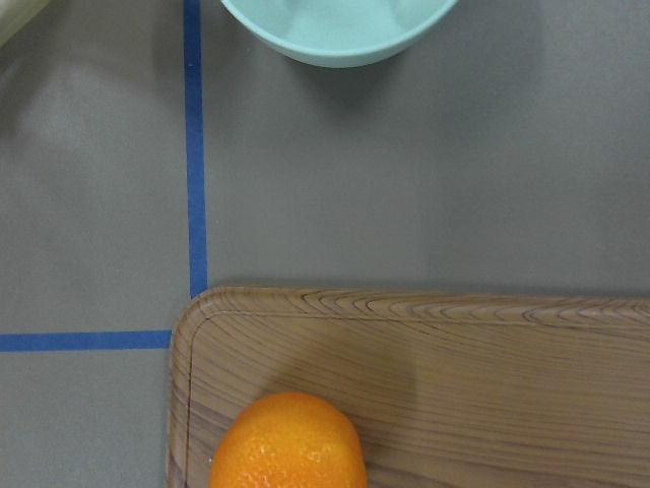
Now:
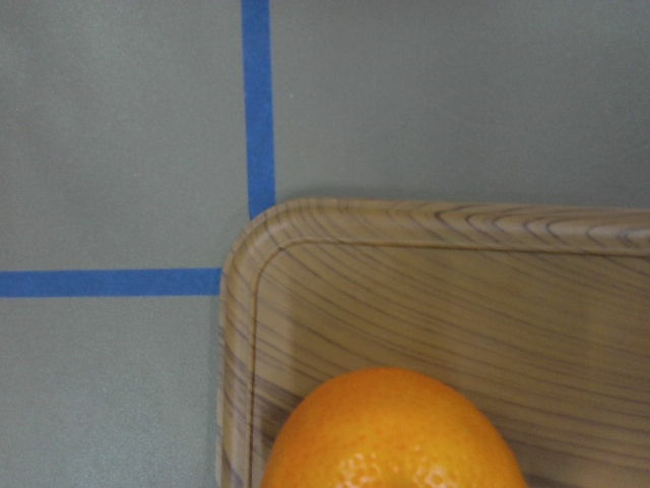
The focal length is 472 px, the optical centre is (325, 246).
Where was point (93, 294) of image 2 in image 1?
[87, 348]
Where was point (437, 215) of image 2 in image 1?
[302, 296]
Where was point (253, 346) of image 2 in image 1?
[189, 380]
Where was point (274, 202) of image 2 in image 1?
[206, 288]
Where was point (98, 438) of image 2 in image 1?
[86, 447]
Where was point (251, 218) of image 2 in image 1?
[191, 297]
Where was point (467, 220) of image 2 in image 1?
[320, 300]
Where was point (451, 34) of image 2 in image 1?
[314, 185]
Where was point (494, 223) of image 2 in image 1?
[335, 301]
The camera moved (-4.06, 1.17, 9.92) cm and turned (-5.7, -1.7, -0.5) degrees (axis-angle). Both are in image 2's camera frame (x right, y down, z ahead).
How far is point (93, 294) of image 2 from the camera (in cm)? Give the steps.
Same point in image 1: (87, 348)
Lens distortion: small
With the camera's turn undone = (87, 348) rotated by (5.7, 1.7, 0.5) degrees = (107, 297)
Parallax in x = 107 - 93 = 14 px
Pixels from centre = 107 - 325 = -218 px
Depth = (focal length * move right - pixels from centre * move ahead) / parallax = (472 * (-4.06) - (-218) * 9.92) / 14 = (-1916.32 - (-2162.56)) / 14 = 246.24 / 14 = 17.6 cm
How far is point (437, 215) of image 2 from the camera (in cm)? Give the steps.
Same point in image 1: (302, 296)
Lens distortion: small
With the camera's turn undone = (302, 296) rotated by (5.7, 1.7, 0.5) degrees = (316, 249)
Parallax in x = 316 - 437 = -121 px
Pixels from centre = 316 - 325 = -9 px
Depth = (focal length * move right - pixels from centre * move ahead) / parallax = (472 * (-4.06) - (-9) * 9.92) / (-121) = (-1916.32 - (-89.28)) / (-121) = -1827.04 / (-121) = 15.1 cm
